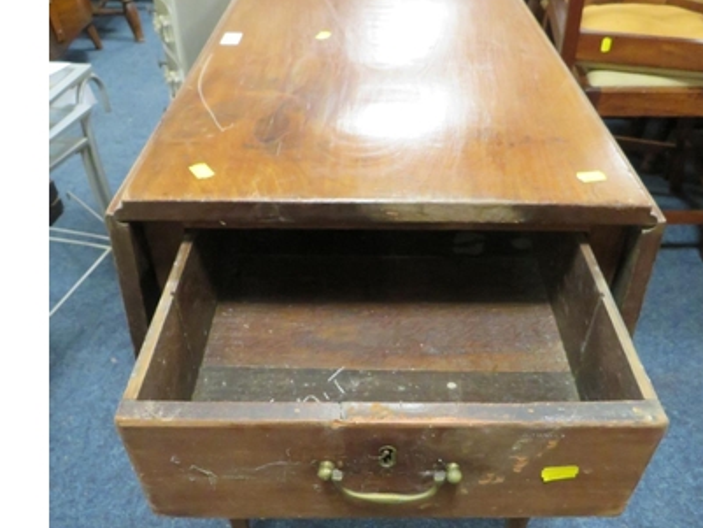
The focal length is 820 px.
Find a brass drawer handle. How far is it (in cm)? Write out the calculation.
Location: (391, 499)
Edges: (318, 476), (458, 483)
Span in the image = sqrt((458 - 318)^2 + (483 - 476)^2) = 140 px
Actual span ≈ 10.3 cm
Depth = focal length * actual span / span in the image = 820 * 10.3 / 140 = 60.3 cm
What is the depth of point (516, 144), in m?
0.76
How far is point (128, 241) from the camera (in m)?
0.72
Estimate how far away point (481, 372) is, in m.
0.83
